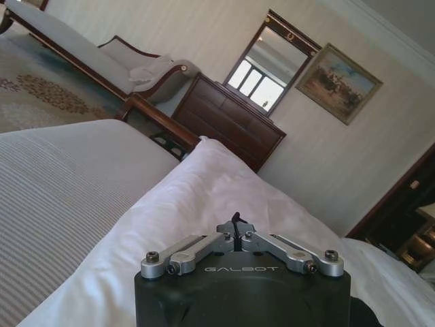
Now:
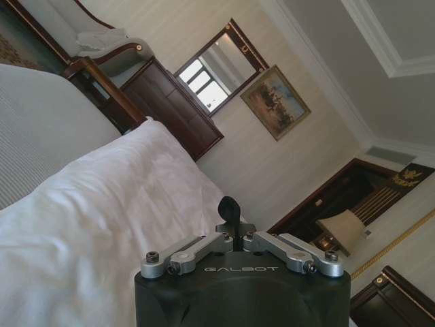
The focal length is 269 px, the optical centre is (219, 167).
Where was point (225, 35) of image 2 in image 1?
[266, 28]
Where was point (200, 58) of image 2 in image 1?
[246, 58]
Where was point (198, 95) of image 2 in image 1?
[251, 97]
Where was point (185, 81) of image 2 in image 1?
[235, 86]
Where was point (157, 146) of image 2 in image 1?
[211, 170]
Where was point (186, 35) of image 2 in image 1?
[227, 41]
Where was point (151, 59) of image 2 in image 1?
[197, 75]
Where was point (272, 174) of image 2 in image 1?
[349, 162]
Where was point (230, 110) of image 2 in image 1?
[287, 104]
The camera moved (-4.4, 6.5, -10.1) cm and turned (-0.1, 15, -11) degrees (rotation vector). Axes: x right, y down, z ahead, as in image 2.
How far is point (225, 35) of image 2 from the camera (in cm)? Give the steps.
Match in image 1: (266, 28)
Lens distortion: small
Corrected for the turn = (266, 28) rotated by (0.1, -15, 11) degrees = (221, 35)
Disparity in x = 221 - 225 = -4 px, too small to triangulate
Estimated depth ≈ 326.0 cm
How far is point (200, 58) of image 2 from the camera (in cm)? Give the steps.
Match in image 1: (246, 58)
Lens distortion: small
Corrected for the turn = (246, 58) rotated by (0.1, -15, 11) degrees = (196, 58)
Disparity in x = 196 - 200 = -4 px, too small to triangulate
Estimated depth ≈ 328.7 cm
